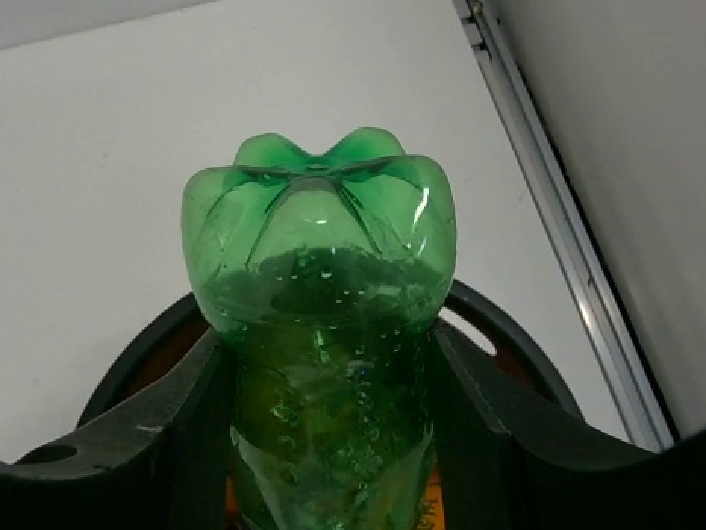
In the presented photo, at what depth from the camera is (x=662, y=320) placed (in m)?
0.478

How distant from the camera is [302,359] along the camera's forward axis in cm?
12.4

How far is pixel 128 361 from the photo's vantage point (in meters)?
0.214

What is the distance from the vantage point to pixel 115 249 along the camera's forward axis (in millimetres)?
461

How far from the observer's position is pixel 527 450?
0.071m

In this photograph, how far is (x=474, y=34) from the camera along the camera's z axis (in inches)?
21.74

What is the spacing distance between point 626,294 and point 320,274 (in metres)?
0.461

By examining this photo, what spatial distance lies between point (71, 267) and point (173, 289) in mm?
80

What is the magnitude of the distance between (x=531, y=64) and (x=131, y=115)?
1.172ft

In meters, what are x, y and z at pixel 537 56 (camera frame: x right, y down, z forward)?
(0.164, -0.186, 0.527)

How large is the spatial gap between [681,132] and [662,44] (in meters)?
0.059

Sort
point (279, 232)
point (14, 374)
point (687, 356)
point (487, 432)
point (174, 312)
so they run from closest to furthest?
point (487, 432)
point (279, 232)
point (174, 312)
point (14, 374)
point (687, 356)

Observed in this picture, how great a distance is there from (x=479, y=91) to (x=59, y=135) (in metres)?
0.355

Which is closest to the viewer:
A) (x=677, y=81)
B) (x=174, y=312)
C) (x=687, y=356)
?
(x=174, y=312)

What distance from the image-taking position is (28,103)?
0.477 metres

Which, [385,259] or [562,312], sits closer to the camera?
[385,259]

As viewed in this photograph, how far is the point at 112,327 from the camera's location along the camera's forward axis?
448 millimetres

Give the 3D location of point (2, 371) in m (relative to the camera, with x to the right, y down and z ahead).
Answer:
(-0.259, 0.079, 0.434)

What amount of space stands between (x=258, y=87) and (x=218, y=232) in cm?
40.9

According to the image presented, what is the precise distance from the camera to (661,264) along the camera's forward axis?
0.459 m

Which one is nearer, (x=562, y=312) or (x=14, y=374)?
(x=14, y=374)

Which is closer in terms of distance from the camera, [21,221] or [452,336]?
[452,336]

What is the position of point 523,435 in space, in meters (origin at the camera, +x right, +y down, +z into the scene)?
(0.023, 0.023, 0.081)
